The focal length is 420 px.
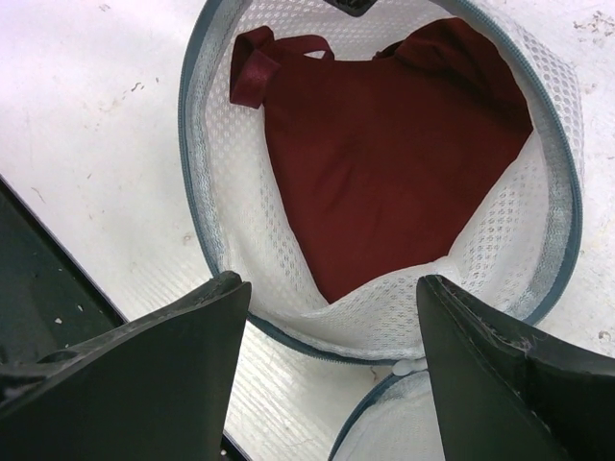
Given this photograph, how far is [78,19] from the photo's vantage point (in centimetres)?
33.7

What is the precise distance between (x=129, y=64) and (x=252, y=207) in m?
0.211

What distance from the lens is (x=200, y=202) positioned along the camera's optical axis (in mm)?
163

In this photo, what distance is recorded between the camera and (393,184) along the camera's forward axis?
20.4 centimetres

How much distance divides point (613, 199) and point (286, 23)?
0.208 meters

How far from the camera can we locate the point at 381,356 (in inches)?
6.45

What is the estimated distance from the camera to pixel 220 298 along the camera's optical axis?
120 millimetres

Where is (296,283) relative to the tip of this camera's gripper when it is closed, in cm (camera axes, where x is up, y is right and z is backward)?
(-0.5, -1.3, -3.0)

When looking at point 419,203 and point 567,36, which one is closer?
point 419,203

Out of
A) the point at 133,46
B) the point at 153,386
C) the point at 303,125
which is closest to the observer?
the point at 153,386

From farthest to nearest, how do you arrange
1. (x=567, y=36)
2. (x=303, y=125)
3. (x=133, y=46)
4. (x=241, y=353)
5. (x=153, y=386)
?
(x=133, y=46) → (x=567, y=36) → (x=241, y=353) → (x=303, y=125) → (x=153, y=386)

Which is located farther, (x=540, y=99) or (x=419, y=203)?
(x=419, y=203)

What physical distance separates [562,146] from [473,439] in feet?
0.335

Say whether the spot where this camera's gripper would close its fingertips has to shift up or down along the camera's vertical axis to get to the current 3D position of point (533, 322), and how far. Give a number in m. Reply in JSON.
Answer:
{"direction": "down", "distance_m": 0.019}

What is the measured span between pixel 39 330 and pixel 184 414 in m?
0.219

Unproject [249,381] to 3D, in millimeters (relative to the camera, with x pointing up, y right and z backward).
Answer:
(-85, -32, -236)

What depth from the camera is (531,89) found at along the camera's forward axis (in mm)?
132

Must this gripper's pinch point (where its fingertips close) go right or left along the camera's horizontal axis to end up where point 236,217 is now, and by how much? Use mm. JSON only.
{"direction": "left", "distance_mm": 36}

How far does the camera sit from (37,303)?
0.270 m

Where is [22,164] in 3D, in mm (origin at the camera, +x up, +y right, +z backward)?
(46, -199, -305)

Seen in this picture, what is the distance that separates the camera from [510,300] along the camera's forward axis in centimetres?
16.1

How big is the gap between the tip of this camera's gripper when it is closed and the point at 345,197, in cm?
6.3

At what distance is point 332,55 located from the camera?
0.196 metres

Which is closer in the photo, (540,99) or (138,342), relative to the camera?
(138,342)

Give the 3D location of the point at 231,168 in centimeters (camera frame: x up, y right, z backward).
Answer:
(2.5, -3.0, -17.0)

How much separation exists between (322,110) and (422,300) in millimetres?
100

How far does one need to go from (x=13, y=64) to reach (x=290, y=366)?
31.1cm
